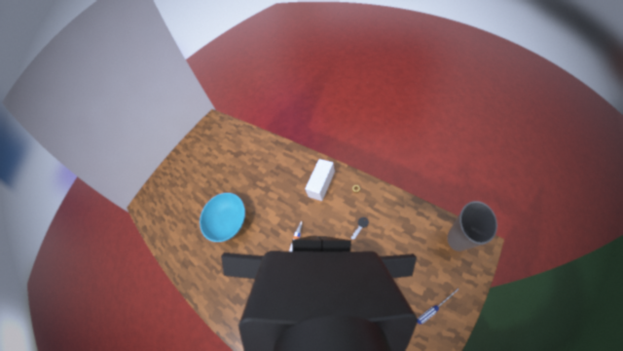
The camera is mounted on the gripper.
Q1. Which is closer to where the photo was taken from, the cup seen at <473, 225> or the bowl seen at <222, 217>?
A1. the cup

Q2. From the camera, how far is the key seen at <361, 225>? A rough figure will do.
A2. about 0.46 m

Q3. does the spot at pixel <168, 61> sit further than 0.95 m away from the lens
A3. no

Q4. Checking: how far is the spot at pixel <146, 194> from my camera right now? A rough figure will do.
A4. about 0.64 m

